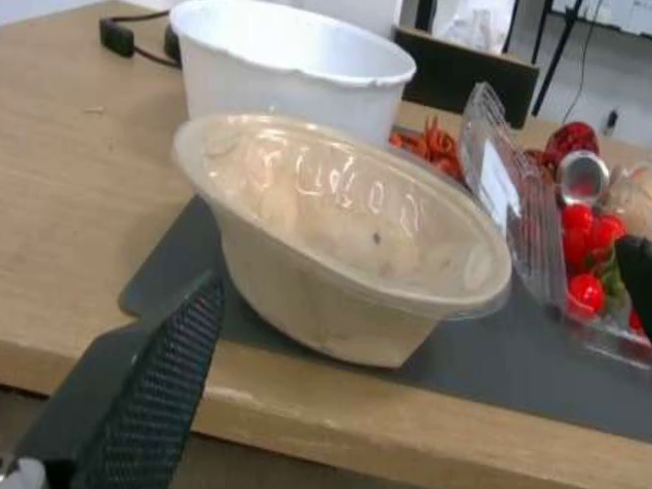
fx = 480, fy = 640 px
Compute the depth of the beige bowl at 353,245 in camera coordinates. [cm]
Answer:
approximately 30.8 cm
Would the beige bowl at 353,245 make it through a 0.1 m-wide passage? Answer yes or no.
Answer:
no
